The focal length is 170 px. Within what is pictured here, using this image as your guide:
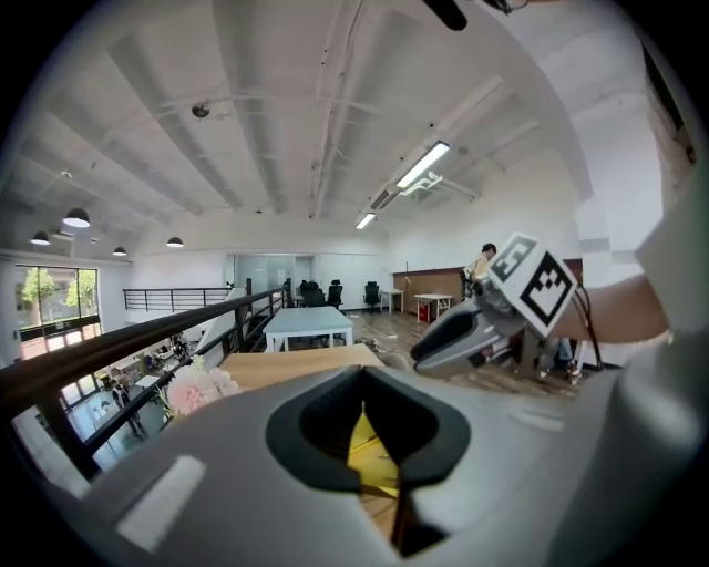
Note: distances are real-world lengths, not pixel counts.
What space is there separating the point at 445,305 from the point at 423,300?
78.2cm

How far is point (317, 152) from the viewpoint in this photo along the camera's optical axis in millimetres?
2618

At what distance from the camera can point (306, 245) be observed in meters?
5.515

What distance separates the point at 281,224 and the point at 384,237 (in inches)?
145.20

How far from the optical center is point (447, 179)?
93.00 inches

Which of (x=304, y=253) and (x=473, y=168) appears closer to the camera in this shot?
(x=473, y=168)

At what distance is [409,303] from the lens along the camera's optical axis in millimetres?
5173

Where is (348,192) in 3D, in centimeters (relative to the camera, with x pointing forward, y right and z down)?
(402.2, -24.5, -238.5)

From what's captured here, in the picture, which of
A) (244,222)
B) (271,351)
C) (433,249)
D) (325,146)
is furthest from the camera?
(244,222)

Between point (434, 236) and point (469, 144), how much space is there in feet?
7.676

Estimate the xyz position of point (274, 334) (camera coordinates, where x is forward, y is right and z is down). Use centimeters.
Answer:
(132.7, -72.3, 44.4)

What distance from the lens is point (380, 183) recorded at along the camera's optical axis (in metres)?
3.566

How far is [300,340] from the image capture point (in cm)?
299.0

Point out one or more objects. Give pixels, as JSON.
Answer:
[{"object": "yellow tray", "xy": [372, 453]}]

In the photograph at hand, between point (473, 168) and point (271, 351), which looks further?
point (473, 168)

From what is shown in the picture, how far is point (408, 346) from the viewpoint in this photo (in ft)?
9.151

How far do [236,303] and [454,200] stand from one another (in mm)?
4330

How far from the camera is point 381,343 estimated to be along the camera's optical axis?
2939 millimetres
